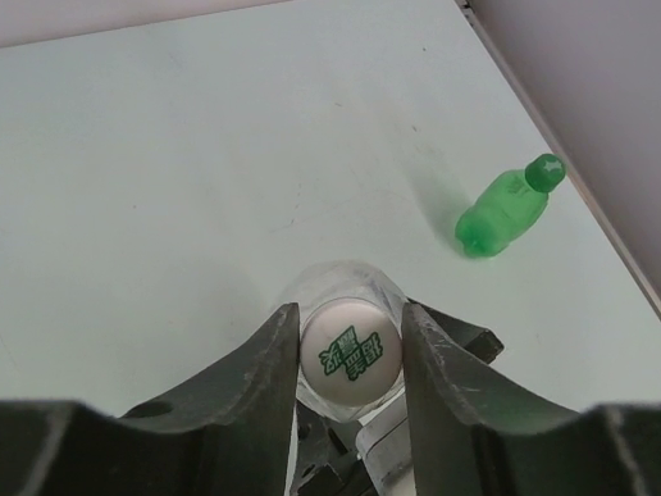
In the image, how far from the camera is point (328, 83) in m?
0.632

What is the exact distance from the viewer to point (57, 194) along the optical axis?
516 mm

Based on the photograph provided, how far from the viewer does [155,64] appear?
59.8 cm

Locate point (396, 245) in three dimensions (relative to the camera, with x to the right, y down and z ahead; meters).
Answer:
(0.074, -0.003, 0.557)

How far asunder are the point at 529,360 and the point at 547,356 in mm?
23

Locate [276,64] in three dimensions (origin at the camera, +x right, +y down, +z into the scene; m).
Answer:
(-0.067, -0.227, 0.629)

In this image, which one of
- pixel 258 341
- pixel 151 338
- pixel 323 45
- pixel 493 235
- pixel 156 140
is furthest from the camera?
pixel 323 45

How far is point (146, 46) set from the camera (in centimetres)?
60.6

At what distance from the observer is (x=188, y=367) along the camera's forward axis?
0.471m

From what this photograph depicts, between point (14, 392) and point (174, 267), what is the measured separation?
0.562 feet

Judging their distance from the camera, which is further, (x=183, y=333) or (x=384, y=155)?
(x=384, y=155)

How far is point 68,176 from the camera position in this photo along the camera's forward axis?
0.526 metres

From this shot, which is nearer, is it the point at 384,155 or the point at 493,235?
the point at 493,235

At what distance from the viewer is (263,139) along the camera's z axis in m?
0.584

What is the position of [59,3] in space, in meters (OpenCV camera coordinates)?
(-0.292, -0.264, 0.559)

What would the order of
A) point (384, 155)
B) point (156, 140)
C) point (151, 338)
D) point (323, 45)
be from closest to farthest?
point (151, 338) < point (156, 140) < point (384, 155) < point (323, 45)

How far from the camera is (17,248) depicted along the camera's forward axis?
489 millimetres

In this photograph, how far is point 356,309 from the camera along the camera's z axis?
13.9cm

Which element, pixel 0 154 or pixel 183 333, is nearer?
pixel 183 333

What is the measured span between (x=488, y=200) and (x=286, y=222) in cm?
21.4

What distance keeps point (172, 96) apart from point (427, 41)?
35.1cm

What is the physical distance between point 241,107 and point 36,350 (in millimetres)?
333

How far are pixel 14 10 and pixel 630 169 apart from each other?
29.29 inches
